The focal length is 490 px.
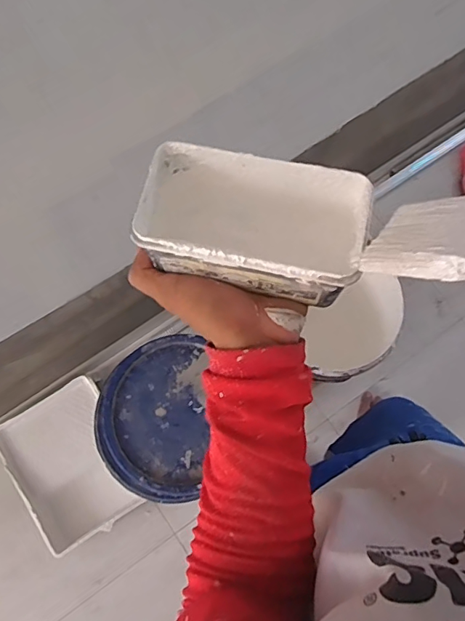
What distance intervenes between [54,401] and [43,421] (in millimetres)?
58

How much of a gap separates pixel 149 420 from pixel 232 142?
0.55 m

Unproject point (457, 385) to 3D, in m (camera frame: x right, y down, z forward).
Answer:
(0.632, 0.211, 1.384)

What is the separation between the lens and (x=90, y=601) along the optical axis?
4.234 ft

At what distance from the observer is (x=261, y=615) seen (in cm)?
31.9

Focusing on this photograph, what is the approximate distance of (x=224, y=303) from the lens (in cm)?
31.8

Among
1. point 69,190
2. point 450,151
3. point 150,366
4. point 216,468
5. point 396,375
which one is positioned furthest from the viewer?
point 450,151

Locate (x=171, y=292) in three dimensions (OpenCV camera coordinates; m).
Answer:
(-0.040, -0.012, 0.327)

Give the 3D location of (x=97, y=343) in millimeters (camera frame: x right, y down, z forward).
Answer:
(-329, 81, 1201)

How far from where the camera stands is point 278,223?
0.36m

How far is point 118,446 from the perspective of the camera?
957 millimetres

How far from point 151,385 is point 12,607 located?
0.78 m

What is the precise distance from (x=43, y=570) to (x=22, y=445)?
337mm

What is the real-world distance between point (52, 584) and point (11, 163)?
3.810 feet

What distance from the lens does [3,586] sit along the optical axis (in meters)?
1.26

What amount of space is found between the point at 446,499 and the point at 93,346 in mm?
983

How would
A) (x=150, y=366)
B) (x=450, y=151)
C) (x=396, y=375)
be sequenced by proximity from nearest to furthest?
(x=150, y=366) < (x=396, y=375) < (x=450, y=151)

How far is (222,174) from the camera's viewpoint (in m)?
0.34

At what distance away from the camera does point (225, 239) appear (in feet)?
1.26

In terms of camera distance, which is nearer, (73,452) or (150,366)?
(150,366)

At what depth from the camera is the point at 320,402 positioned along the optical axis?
4.426 feet

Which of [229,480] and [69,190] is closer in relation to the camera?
[229,480]

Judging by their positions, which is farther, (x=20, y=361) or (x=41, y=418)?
(x=41, y=418)
